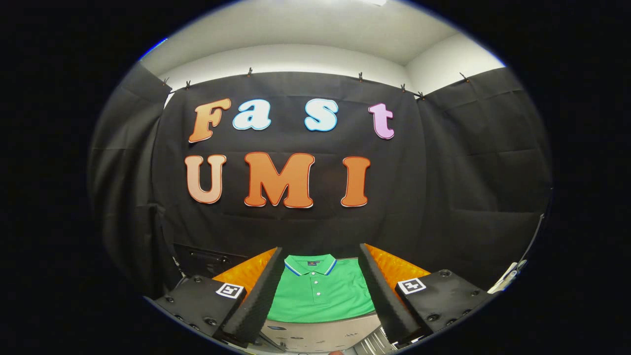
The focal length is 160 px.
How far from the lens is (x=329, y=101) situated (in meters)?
0.898

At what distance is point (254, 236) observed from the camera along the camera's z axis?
82.4 cm

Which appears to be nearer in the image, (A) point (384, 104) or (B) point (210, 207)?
(B) point (210, 207)

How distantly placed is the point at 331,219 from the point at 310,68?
50.60 inches

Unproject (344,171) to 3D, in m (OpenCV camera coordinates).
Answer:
(0.141, -0.054, 0.899)

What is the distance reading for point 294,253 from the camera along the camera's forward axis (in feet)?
2.807

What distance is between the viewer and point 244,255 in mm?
807

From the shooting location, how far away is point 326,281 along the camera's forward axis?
14.18 inches

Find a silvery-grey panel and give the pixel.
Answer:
(315, 335)

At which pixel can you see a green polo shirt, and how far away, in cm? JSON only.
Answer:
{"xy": [320, 293], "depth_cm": 30.7}

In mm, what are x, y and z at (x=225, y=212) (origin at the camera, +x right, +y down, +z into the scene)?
(-563, 222, 802)

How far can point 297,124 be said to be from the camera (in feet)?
2.845

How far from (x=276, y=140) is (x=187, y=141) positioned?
0.664 metres

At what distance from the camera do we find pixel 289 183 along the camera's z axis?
2.794 feet

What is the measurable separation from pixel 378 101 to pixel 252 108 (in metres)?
0.863

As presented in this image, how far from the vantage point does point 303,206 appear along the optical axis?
0.862 m

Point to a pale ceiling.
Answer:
(315, 29)

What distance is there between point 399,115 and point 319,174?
2.591 feet
